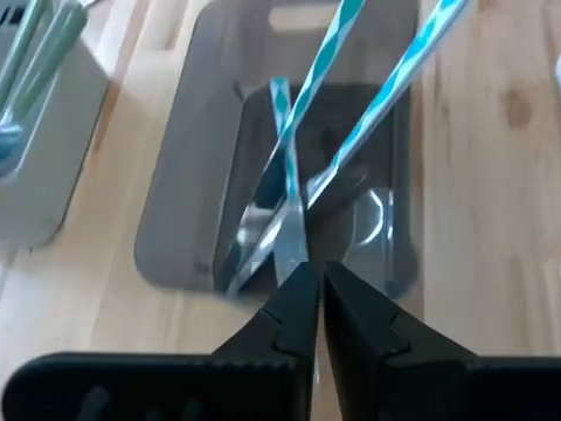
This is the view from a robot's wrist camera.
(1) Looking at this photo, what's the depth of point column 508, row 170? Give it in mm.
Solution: 248
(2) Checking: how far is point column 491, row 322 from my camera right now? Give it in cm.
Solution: 21.7
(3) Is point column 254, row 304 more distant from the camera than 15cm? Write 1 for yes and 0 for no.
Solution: 1
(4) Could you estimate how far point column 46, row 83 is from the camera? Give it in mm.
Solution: 296
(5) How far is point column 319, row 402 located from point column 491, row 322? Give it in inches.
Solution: 4.4
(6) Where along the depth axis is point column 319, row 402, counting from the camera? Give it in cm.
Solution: 22.2
